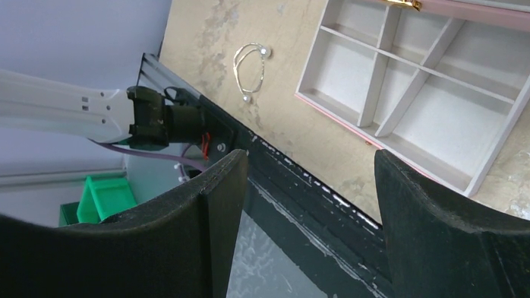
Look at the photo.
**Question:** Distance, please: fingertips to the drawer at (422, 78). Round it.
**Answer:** The drawer at (422, 78) sits 8 in from the gripper's fingertips.

